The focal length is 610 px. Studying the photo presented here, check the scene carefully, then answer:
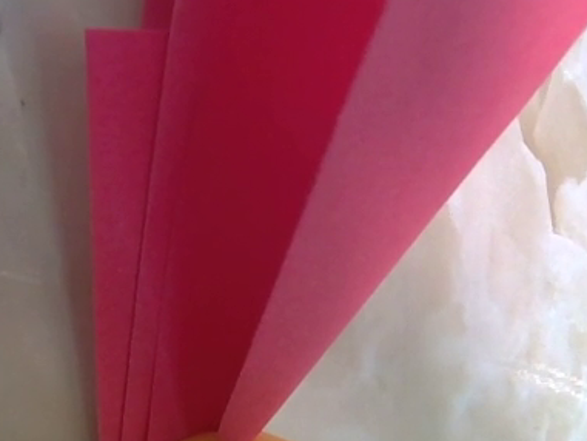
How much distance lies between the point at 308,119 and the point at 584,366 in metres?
0.130

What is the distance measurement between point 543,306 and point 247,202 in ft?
0.324

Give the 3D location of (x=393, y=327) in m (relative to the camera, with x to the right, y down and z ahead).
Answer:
(0.018, 0.020, 0.113)

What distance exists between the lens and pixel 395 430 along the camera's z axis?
0.380 ft

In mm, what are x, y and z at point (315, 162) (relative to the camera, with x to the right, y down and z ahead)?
(2, -7, 73)

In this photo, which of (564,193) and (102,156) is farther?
(564,193)

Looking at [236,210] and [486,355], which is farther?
[486,355]

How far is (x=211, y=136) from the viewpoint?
0.073 meters

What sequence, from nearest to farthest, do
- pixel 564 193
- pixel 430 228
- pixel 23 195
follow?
pixel 23 195 < pixel 430 228 < pixel 564 193

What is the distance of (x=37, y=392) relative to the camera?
2.80 inches

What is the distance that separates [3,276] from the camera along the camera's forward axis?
0.220 ft

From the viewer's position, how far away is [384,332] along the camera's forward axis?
0.112m

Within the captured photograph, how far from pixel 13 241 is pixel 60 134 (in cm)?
1.4

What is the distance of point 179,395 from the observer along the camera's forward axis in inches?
3.17

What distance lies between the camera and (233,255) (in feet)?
0.251

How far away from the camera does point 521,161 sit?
0.438 ft

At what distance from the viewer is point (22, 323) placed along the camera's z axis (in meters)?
0.069

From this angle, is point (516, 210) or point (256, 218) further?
point (516, 210)

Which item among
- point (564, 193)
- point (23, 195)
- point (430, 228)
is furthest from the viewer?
point (564, 193)

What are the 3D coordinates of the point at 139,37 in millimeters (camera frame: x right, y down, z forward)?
(-18, -22, 71)

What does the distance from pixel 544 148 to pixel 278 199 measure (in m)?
0.087

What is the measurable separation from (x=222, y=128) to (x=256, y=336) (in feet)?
0.089
